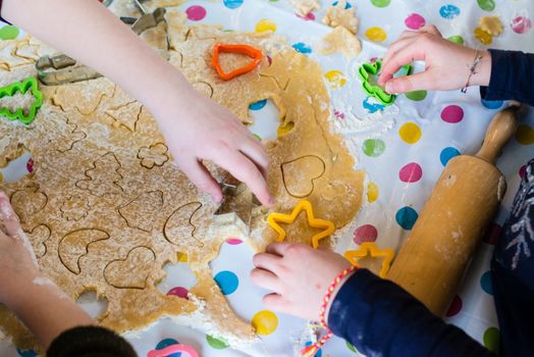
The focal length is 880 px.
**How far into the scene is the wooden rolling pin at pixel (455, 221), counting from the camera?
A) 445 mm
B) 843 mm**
B

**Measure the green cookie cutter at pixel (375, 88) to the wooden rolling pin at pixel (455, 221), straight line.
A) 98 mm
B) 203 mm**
B

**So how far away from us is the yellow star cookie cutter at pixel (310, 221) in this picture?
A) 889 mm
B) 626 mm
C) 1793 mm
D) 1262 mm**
A

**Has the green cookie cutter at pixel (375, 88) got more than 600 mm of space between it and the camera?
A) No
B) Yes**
B

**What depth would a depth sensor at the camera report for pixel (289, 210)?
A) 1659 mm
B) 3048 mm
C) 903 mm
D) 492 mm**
C

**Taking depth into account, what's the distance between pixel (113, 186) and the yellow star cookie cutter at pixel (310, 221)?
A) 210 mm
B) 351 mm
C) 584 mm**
A

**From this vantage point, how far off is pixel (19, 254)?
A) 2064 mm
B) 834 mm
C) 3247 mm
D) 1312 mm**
B

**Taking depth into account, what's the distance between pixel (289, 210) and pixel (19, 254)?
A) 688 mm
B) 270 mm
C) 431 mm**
B

